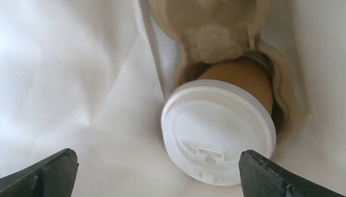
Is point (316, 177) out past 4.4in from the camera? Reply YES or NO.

YES

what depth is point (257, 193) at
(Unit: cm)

12.0cm

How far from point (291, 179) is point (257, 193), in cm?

2.4cm

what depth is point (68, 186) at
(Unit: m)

0.137m

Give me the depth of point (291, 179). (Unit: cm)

9.9cm

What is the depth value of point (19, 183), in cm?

9.4cm

